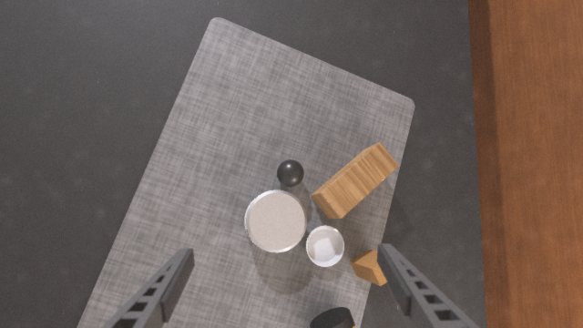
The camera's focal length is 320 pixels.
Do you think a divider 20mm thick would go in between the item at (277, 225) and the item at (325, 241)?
no

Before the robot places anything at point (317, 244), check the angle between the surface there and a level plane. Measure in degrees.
0°

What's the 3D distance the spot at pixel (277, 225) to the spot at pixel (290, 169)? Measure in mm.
78mm

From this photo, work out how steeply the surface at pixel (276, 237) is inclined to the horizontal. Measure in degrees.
0°

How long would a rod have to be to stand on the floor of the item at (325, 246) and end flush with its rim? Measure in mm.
9mm

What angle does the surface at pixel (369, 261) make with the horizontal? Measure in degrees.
90°

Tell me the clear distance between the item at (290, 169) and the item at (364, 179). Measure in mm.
27mm

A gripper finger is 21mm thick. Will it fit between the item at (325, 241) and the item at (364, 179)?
no

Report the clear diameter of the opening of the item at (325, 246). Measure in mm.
54mm

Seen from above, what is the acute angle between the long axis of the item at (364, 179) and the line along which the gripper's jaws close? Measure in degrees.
38°

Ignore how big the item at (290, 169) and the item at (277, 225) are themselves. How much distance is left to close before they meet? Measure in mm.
9mm

